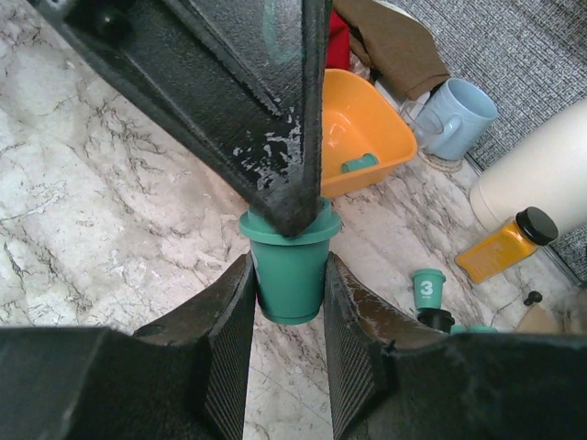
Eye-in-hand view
As the camera sees it, how much left or right, up or down, and forward or back does the blue mug at [463, 107] need to travel to get to the yellow bottle at [528, 231]? Measure in centimeters. Use signs: + is right and up and forward. Answer in JSON. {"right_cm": 1.2, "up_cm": -16.9, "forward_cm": -12.2}
is the yellow bottle more than 10 cm across
Answer in JSON. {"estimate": false}
